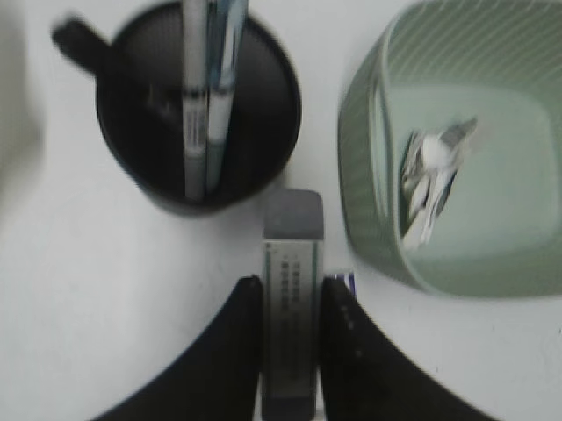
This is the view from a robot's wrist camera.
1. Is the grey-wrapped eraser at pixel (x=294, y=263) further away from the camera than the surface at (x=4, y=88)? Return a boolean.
False
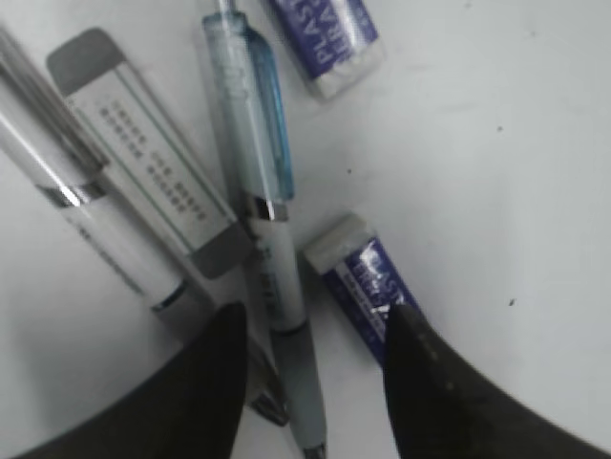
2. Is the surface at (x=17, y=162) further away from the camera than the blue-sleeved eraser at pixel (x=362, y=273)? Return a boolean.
False
